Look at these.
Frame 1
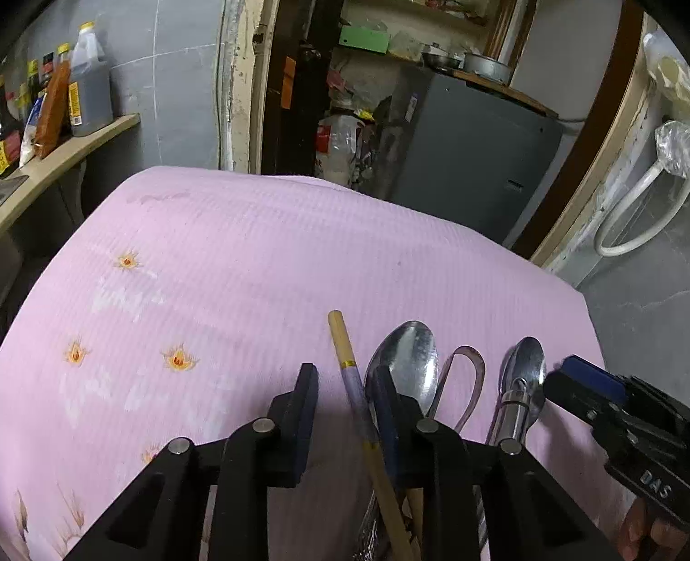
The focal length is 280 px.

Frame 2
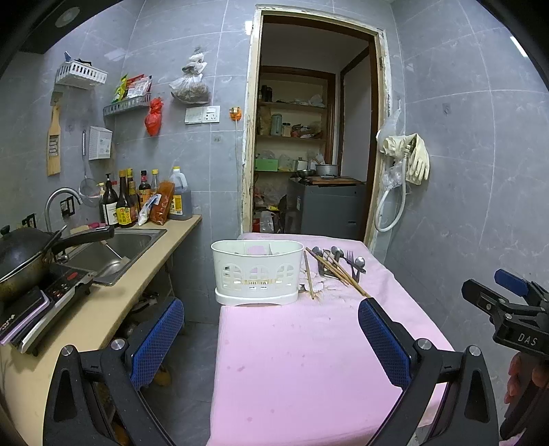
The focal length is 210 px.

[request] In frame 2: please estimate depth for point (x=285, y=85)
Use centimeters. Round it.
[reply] About 191 centimetres.
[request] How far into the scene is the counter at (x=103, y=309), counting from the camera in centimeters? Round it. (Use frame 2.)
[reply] About 34 centimetres.
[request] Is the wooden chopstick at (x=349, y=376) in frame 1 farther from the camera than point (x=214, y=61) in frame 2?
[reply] Nope.
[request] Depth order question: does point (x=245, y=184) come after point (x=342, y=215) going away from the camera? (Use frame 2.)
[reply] Nope.
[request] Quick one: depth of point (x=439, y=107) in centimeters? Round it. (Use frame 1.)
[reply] About 64 centimetres.
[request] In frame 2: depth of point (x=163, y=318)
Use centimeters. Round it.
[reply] About 8 centimetres.
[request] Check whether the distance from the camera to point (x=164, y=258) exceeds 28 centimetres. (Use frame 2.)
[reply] Yep.
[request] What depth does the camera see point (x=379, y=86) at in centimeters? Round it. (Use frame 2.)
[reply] About 84 centimetres.
